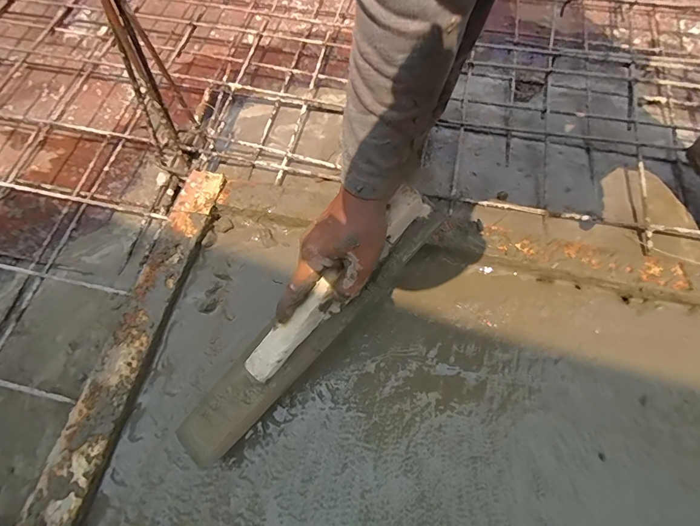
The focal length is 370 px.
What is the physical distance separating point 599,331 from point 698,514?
220 mm

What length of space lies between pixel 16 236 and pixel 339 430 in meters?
0.693

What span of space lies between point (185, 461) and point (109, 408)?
0.111 metres

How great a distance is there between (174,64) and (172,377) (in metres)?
0.708

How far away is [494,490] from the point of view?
0.422 meters

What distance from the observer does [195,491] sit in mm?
433

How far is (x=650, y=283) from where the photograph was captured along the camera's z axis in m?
0.503

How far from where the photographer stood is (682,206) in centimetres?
63.5

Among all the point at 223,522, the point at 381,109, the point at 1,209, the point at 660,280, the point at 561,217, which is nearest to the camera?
the point at 381,109

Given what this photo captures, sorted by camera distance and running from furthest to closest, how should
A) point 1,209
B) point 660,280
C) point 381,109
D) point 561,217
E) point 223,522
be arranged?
point 1,209 > point 561,217 > point 660,280 > point 223,522 > point 381,109

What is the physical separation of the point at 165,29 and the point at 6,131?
0.407 meters

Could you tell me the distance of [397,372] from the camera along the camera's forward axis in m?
0.476

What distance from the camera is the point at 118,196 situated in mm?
714

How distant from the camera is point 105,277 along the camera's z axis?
2.072 feet

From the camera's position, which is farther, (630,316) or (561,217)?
(561,217)

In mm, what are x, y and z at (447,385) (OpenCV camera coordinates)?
(121, 153, 468)

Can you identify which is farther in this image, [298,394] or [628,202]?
[628,202]

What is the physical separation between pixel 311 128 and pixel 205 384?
51.0 cm

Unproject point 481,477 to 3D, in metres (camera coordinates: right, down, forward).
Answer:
(0.150, 0.244, 0.426)

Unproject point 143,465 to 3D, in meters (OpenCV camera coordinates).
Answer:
(-0.246, 0.240, 0.446)

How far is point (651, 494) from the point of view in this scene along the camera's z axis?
0.443 metres

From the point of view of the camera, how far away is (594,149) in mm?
699
